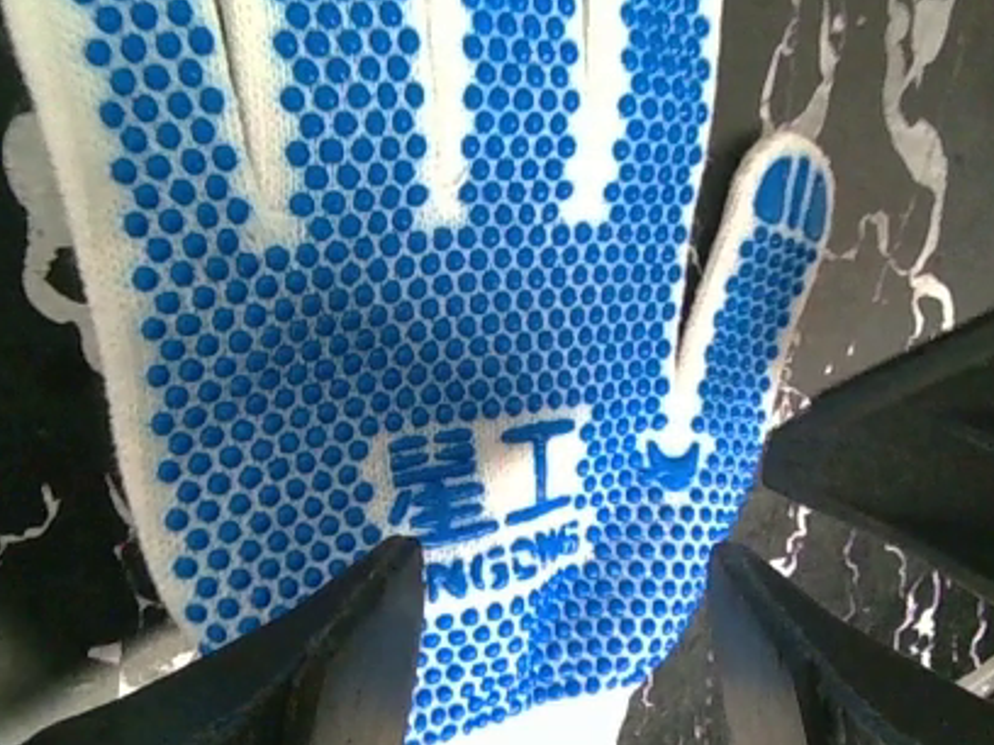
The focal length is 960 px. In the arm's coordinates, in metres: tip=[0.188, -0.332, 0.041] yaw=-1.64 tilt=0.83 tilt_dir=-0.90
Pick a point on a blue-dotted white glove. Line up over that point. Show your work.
Blue-dotted white glove: at (378, 171)
Spot straight below the gripper: (487, 517)
Offset right in the picture ≈ -0.015 m
Offset up in the picture ≈ 0.058 m
Picture right, in the arm's axes = (cos(yaw), sin(yaw)) = (cos(-1.64), sin(-1.64)) = (-0.069, -0.998)
Picture up, in the arm's axes = (-sin(yaw), cos(yaw)) = (0.998, -0.069)
Move = offset right · picture right + offset up · picture up = -0.015 · (-0.069, -0.998) + 0.058 · (0.998, -0.069) = (0.059, 0.011) m
New position = tip + move = (0.188, -0.332) + (0.059, 0.011) = (0.247, -0.321) m
Distance to move = √(0.059² + 0.011²) = 0.060 m
Lined up before moving (within 0.02 m)? 0.060 ≥ 0.02, so no
